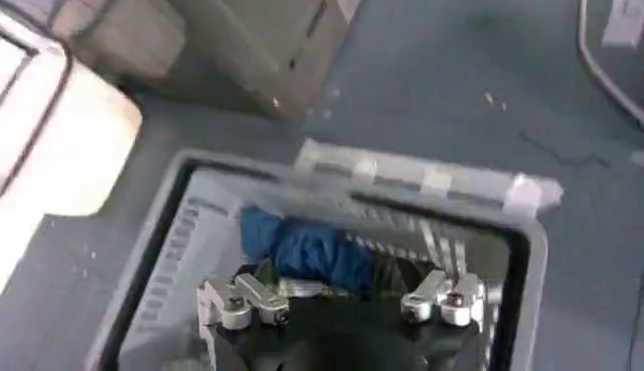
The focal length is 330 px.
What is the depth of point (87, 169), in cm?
78.2
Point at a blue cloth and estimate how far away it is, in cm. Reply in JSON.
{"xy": [312, 253], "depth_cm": 46.4}
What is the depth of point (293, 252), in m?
0.477
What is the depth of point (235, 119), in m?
0.778
